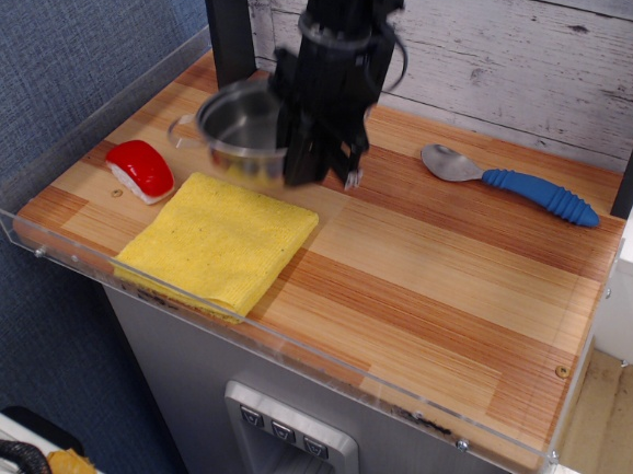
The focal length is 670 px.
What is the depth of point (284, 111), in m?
0.403
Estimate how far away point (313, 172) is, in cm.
42.4
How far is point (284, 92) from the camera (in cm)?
41.7
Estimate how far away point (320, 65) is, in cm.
36.3
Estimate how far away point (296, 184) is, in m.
0.417
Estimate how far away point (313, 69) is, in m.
0.369
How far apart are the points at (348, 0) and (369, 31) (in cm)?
3.2
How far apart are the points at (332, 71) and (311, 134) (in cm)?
4.0
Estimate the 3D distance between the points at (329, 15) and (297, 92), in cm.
5.5
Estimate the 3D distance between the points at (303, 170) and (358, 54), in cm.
8.0
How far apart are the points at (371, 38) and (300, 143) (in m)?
0.075
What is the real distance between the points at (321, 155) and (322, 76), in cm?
5.5
